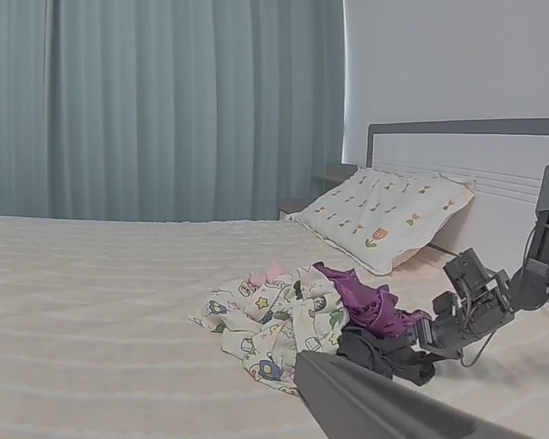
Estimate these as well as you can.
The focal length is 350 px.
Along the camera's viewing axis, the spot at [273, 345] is 1.9 ft out.
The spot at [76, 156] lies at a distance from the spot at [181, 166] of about 1.9 ft.
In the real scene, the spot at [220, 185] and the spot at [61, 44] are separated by 3.8 ft, point to point.
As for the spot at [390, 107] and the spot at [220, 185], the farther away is the spot at [220, 185].
